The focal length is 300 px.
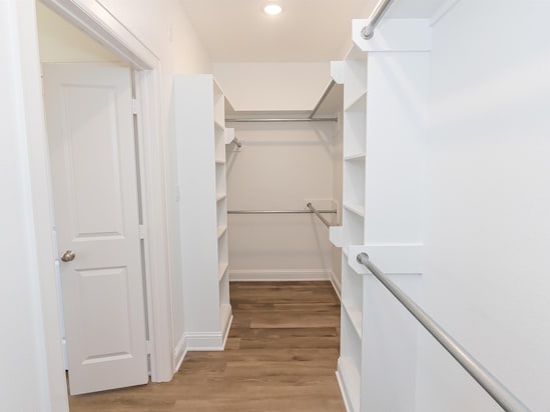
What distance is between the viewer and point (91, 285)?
1.88 m

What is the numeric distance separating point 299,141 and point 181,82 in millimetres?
1918

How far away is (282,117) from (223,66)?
36.4 inches

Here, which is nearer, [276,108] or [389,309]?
[389,309]

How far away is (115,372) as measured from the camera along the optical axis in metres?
1.97

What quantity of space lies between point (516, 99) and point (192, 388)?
228 centimetres

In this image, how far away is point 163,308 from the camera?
2.04 meters

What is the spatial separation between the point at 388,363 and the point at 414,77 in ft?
4.66

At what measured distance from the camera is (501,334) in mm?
973

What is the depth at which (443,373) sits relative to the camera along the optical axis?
1.30 metres

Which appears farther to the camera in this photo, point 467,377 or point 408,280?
point 408,280

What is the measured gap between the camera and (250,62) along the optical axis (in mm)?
3651

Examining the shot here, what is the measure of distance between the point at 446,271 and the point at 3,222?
1.57m

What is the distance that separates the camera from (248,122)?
12.6 ft

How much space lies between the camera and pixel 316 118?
12.4ft

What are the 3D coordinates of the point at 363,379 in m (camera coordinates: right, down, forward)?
(0.45, 0.89, 1.53)

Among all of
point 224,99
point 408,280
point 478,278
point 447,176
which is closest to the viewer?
point 478,278

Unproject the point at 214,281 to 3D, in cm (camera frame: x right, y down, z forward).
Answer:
(-48, 60, 240)

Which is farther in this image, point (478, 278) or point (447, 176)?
point (447, 176)

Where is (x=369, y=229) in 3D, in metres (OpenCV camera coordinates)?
(0.47, 0.12, 1.51)

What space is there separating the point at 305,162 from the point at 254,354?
7.77ft

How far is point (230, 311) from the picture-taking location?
3.03 metres

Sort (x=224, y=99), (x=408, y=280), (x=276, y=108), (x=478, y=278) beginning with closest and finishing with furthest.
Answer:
(x=478, y=278) → (x=408, y=280) → (x=224, y=99) → (x=276, y=108)
